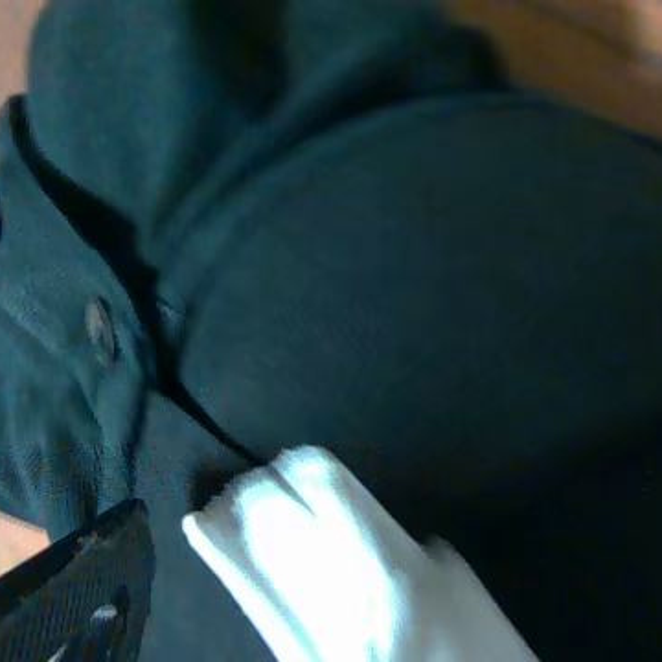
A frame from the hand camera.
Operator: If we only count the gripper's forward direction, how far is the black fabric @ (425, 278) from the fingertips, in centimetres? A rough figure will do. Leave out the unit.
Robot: 1
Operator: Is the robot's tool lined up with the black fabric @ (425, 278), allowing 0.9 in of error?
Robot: nope
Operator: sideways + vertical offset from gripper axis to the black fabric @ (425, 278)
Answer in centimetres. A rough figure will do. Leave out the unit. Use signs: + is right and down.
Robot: 1, -4
